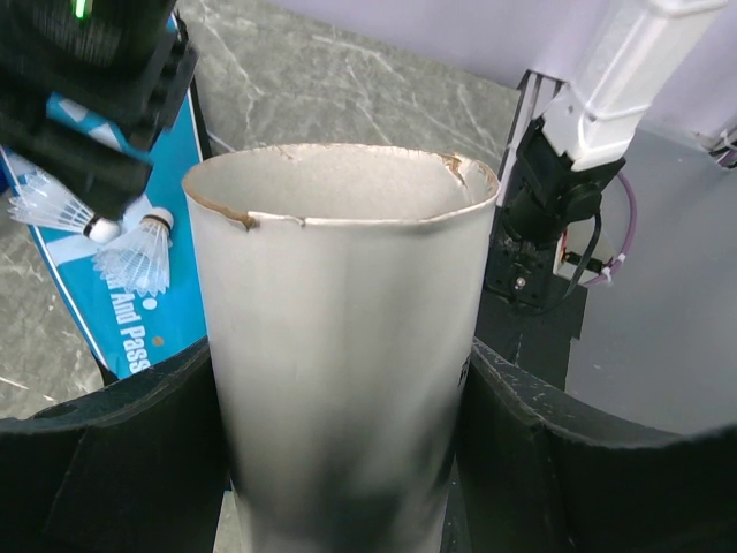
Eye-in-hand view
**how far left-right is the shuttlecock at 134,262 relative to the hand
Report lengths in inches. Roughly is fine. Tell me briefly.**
The lateral offset of the shuttlecock at 134,262 from the gripper fingertips is 8 in left.

